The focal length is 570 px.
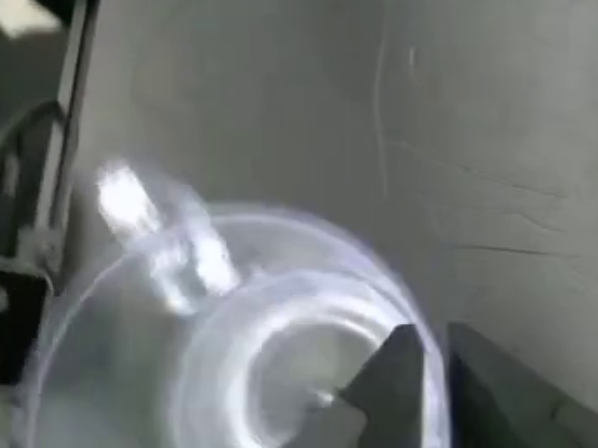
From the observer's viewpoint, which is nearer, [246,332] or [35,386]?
[246,332]

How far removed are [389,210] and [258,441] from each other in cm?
8.0

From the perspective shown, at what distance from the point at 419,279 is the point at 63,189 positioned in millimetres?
138

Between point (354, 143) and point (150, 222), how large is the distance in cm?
7.8

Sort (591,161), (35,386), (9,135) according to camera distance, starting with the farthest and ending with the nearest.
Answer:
(9,135) → (35,386) → (591,161)

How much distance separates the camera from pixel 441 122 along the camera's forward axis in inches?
7.12

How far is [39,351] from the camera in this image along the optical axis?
0.199 m

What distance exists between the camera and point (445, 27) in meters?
0.188

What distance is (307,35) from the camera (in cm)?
20.6

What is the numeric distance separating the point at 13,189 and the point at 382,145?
12.8cm

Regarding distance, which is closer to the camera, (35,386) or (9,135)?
(35,386)

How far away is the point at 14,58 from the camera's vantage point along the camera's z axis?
1.812ft

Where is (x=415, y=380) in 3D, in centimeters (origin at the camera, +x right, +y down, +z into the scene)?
(1.7, 2.2, 7.8)

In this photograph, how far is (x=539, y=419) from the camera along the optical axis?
6.4 cm

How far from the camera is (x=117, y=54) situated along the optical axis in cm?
23.3

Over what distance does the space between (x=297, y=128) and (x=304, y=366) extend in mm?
82

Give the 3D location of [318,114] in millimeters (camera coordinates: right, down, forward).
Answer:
(7, -37, 198)

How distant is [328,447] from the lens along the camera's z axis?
60 millimetres

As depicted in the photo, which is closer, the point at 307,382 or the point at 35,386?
the point at 307,382

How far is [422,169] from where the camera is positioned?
18.0cm

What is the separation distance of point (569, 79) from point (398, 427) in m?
0.145

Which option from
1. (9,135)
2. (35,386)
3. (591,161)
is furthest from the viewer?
(9,135)

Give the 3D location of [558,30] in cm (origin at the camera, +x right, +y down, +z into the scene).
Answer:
(8.2, -6.2, 17.4)
